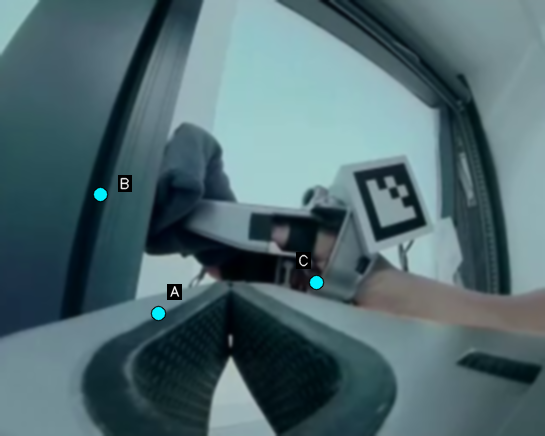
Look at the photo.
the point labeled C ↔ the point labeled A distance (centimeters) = 14.4
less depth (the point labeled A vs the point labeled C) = point labeled A
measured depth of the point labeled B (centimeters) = 12.6
